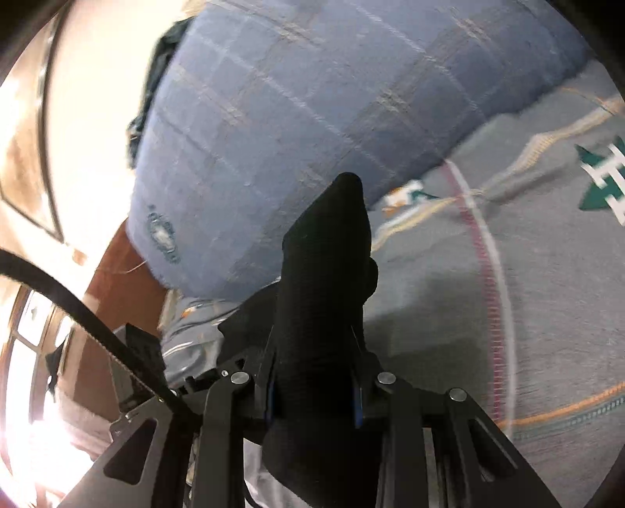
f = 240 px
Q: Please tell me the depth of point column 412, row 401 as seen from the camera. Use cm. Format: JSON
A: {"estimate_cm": 6.4}
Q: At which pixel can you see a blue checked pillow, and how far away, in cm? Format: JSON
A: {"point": [293, 98], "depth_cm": 26.0}
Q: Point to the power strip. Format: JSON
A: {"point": null}
